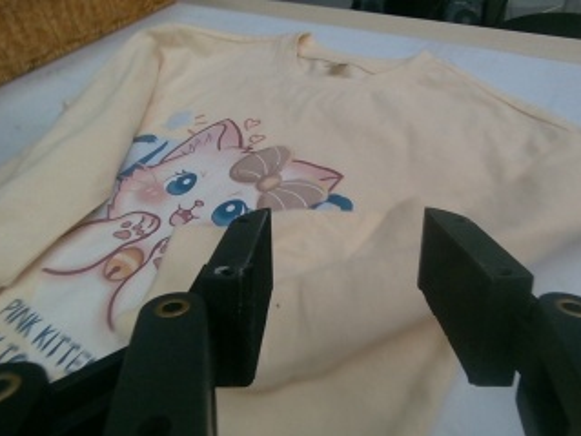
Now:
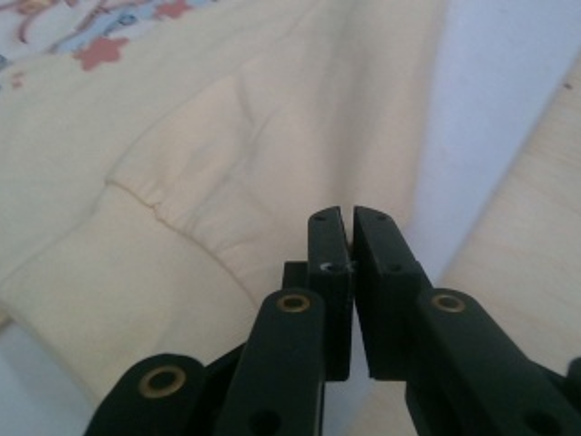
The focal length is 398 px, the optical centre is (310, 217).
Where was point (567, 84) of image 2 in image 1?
out of view
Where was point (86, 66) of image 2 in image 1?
hidden
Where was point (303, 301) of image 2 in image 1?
on the gripper
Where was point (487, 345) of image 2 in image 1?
on the gripper
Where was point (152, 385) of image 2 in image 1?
on the gripper
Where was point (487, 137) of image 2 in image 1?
out of view
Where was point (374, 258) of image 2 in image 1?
on the gripper
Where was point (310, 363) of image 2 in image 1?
on the gripper
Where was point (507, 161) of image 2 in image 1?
out of view
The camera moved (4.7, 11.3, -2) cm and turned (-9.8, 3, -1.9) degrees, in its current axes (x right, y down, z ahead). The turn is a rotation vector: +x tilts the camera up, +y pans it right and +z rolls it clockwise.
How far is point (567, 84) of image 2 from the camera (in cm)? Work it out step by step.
Same point in image 1: out of view, so can't triangulate
Depth ≈ 17.0 cm
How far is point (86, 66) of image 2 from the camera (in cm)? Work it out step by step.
Same point in image 1: hidden, so can't triangulate
Depth ≈ 19.5 cm
